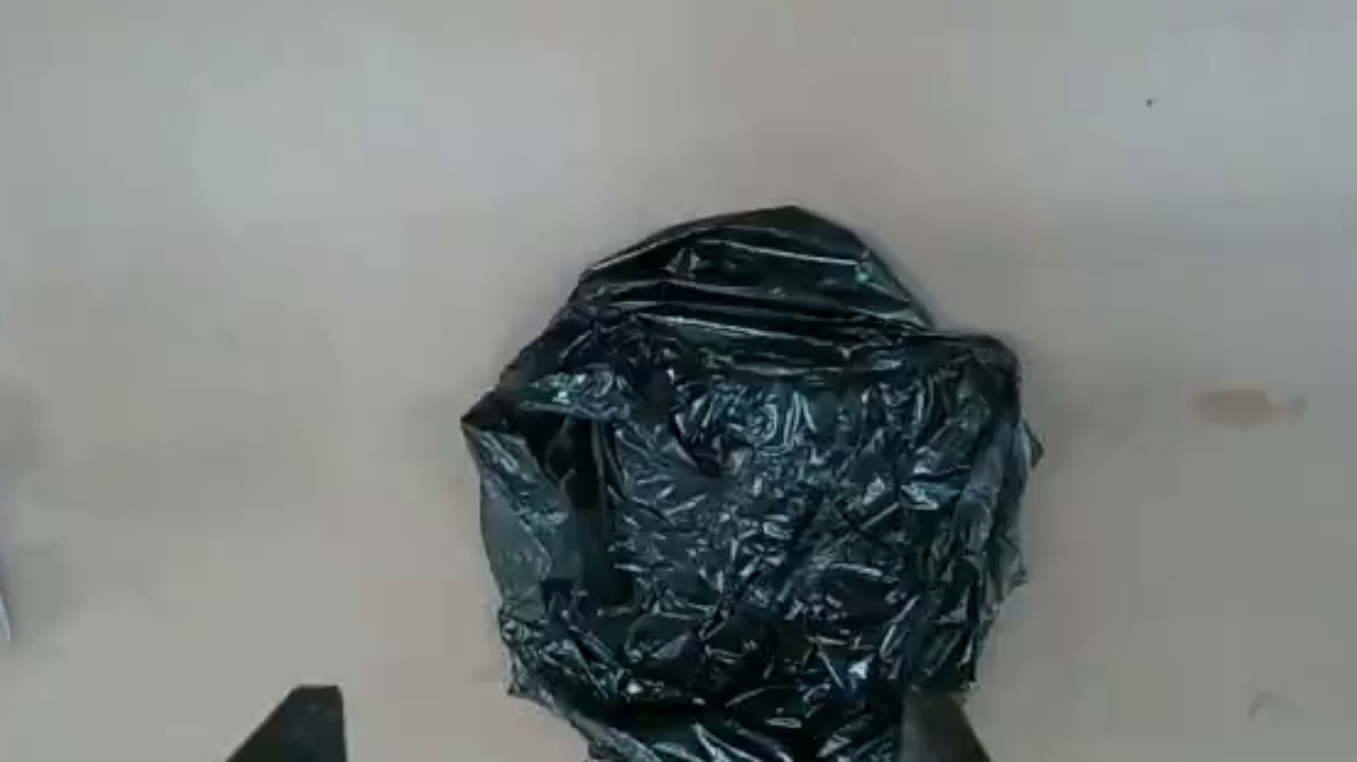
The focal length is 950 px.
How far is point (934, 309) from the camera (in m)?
0.573
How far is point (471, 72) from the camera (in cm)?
55.4
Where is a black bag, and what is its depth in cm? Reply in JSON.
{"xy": [755, 476], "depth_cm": 58.7}
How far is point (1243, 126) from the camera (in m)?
0.544
